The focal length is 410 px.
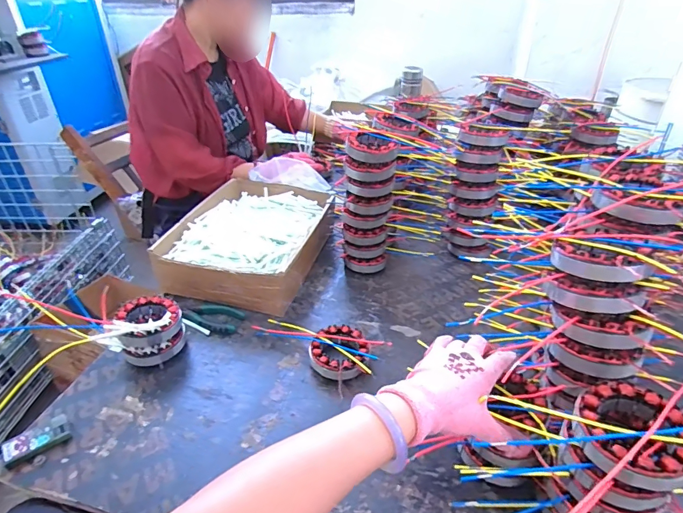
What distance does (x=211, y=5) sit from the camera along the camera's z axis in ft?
3.04

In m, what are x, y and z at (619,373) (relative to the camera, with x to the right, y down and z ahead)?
(0.274, 0.115, 0.408)

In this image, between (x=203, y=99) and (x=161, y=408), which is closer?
(x=161, y=408)

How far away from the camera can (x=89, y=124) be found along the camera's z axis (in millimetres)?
2047

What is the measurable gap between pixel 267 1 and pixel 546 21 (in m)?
0.91

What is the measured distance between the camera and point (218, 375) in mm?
583

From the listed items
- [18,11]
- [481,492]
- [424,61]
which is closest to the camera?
[481,492]

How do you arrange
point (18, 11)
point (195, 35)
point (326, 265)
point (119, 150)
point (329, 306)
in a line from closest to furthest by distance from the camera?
point (329, 306), point (326, 265), point (195, 35), point (119, 150), point (18, 11)

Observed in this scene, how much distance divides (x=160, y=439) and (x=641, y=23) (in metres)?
1.63

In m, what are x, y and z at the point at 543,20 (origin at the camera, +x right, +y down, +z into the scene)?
(0.658, -0.768, 1.335)

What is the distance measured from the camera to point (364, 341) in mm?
601

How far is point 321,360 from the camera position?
56.8 centimetres

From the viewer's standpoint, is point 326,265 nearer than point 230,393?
No

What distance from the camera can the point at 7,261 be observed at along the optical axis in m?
1.31

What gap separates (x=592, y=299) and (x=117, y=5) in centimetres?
233.9

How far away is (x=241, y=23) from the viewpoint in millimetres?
1005

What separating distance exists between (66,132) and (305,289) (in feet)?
2.78

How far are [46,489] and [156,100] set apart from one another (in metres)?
0.79

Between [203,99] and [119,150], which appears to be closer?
[203,99]

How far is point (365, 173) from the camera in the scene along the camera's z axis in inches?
26.44

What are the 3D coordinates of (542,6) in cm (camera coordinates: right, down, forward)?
(64.7, -80.2, 131.4)

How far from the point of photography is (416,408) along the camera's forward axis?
0.35 m

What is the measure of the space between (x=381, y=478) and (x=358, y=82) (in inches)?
74.57
